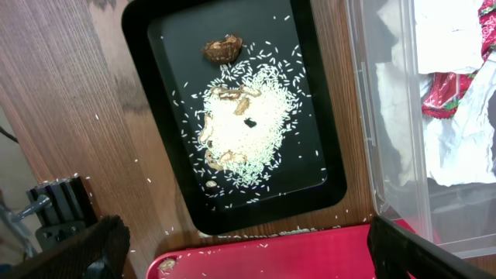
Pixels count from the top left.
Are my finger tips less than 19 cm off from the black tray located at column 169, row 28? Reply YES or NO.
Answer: NO
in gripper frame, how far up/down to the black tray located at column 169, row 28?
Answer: up: 6.1 cm
